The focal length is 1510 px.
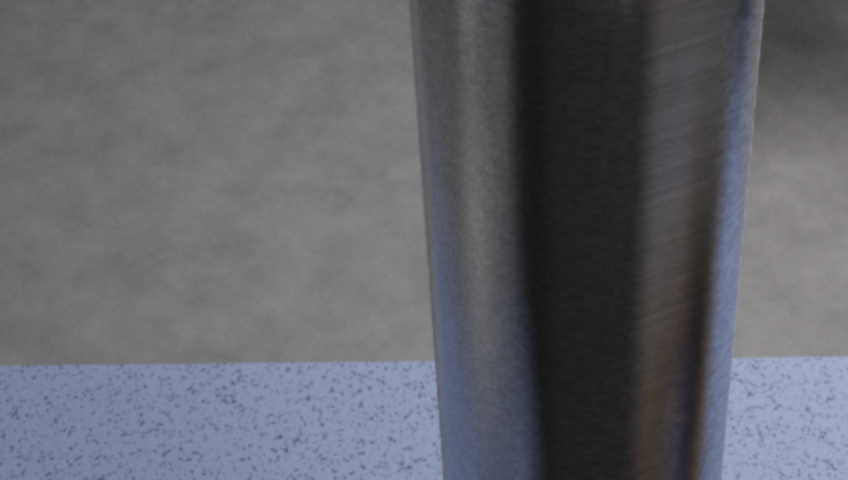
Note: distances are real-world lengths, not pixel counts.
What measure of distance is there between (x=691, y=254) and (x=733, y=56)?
0.134ft

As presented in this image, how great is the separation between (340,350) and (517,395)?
1598mm

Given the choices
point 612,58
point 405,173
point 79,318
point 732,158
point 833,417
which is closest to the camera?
point 612,58

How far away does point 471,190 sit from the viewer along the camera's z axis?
0.284m

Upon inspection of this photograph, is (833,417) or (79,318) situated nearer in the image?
(833,417)

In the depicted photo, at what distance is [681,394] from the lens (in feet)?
1.017

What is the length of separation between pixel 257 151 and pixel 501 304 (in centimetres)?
190.4

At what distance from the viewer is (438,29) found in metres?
0.270

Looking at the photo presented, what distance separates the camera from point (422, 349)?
1902 millimetres

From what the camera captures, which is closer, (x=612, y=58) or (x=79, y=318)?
(x=612, y=58)

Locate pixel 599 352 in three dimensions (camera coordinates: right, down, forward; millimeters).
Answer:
(34, 22, 297)

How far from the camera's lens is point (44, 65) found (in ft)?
7.614

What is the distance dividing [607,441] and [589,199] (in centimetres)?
6.2

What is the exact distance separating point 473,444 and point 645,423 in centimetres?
4.0

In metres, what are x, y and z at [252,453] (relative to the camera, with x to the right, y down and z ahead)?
(-0.098, 0.121, 0.860)

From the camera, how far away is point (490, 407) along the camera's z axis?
0.315 metres

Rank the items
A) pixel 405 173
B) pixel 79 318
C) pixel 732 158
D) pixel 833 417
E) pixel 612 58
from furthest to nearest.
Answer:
pixel 405 173 > pixel 79 318 > pixel 833 417 > pixel 732 158 > pixel 612 58

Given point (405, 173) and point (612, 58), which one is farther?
point (405, 173)

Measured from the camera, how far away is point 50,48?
7.718 feet

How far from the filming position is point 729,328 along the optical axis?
0.314m

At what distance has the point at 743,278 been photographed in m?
2.001

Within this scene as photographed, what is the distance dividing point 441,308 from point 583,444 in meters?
0.041

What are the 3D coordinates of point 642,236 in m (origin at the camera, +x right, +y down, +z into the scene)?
(0.040, -0.001, 0.280)
